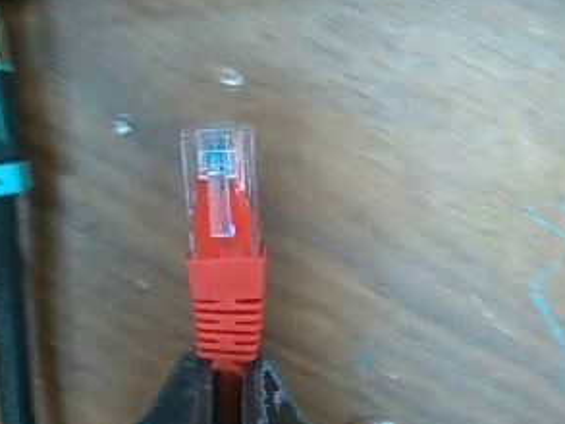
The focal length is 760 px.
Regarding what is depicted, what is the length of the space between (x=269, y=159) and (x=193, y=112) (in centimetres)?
1.6

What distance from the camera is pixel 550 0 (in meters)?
0.141

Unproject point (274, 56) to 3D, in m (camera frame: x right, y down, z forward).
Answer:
(-0.002, -0.028, 0.141)

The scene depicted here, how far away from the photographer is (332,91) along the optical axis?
142mm

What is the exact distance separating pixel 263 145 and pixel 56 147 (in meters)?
0.039

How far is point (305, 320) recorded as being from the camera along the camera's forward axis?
0.487 ft

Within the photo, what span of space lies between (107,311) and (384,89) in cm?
6.8

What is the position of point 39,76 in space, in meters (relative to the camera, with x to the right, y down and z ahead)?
(-0.045, -0.025, 0.140)

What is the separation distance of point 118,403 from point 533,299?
8.5 cm

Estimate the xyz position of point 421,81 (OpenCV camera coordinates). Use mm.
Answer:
(25, -23, 143)

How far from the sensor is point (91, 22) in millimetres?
139

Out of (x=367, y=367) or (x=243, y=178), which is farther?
(x=367, y=367)

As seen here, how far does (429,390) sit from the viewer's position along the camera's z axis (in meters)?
0.151

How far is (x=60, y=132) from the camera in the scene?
0.466 ft

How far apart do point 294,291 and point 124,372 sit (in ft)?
0.124

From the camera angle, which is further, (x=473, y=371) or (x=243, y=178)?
(x=473, y=371)

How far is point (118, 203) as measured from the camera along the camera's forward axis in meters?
0.144

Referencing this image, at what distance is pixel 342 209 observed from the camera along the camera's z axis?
0.146 meters

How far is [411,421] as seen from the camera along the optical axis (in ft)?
0.499
